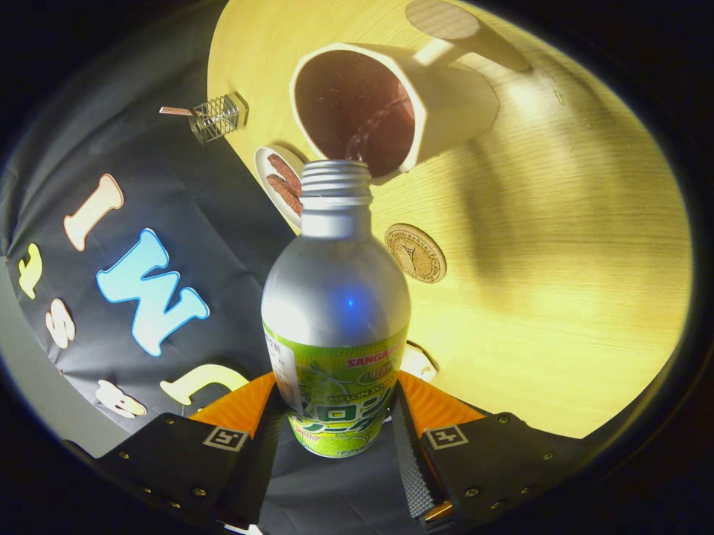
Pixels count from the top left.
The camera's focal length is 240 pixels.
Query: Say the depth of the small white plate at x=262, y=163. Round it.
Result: About 44 centimetres
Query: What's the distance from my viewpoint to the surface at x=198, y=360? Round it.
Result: About 57 centimetres
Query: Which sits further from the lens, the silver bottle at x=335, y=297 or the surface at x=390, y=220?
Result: The surface at x=390, y=220
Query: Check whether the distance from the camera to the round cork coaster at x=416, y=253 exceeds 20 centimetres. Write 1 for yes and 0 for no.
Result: 1
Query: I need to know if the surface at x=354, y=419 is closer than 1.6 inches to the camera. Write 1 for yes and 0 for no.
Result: 0
